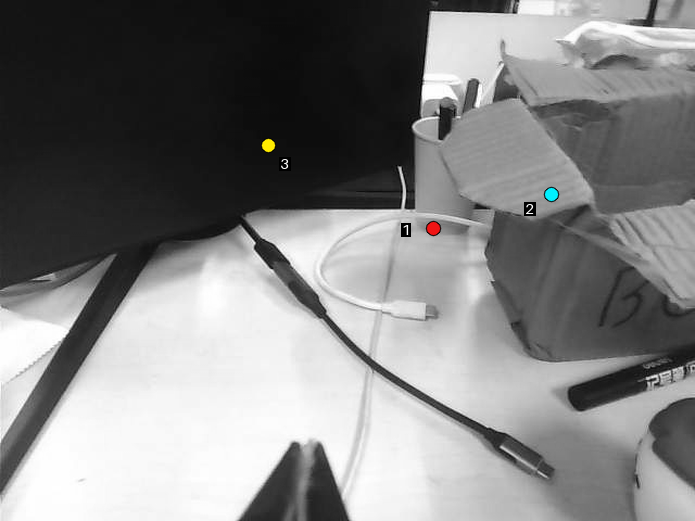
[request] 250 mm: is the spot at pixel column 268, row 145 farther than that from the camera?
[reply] Yes.
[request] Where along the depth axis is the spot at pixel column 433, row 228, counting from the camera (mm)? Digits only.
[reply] 469
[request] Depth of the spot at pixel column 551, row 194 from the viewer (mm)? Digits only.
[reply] 240
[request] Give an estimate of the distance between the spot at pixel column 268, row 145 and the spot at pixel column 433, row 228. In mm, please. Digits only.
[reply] 178
